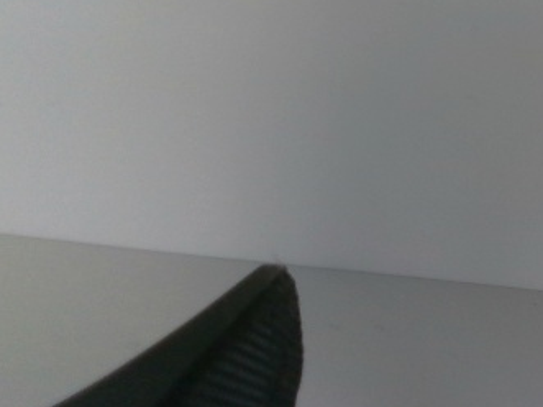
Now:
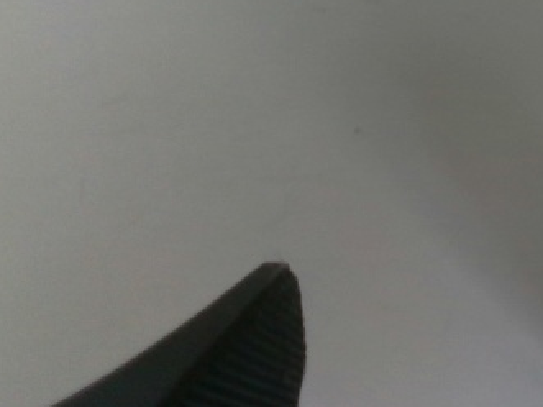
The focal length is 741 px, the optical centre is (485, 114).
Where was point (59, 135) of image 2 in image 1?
[83, 378]
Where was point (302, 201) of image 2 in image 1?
out of view
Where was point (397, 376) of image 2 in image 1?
out of view
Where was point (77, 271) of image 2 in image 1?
out of view
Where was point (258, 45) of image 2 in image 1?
hidden
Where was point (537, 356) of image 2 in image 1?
out of view
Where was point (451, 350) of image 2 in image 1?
out of view
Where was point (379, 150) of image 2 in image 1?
out of view
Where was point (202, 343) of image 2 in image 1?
on the gripper
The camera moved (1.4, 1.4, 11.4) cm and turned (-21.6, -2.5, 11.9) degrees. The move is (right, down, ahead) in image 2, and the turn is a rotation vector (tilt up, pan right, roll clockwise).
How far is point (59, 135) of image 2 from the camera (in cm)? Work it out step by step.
Match in image 1: (83, 378)
Lens distortion: small
Corrected for the turn = (83, 378) rotated by (21.6, 2.5, -11.9) degrees = (181, 154)
Parallax in x = 181 − 59 = 122 px
Pixels from centre = 181 − 485 = -304 px
Depth = (focal length × move right − pixels from centre × move ahead) / parallax = (741 × 1.4 − (-304) × 11.4) / 122 = (1037.4 − (-3465.6)) / 122 = 4503 / 122 = 36.9 cm
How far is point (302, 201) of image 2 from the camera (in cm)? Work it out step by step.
Match in image 1: out of view, so can't triangulate
Depth by eye ≈ 32.7 cm
